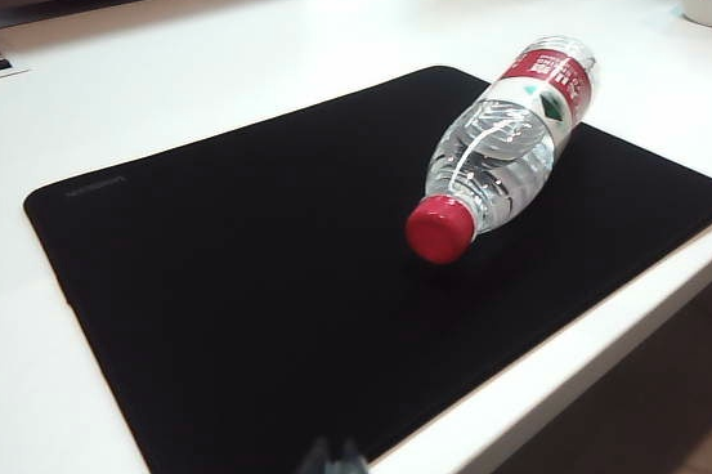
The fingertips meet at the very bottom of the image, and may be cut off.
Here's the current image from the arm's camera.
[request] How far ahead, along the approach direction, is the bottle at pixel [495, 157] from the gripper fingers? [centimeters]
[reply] About 22.2 cm.
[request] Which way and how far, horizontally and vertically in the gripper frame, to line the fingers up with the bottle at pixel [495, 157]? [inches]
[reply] Right: 2.5 in; down: 1.4 in.
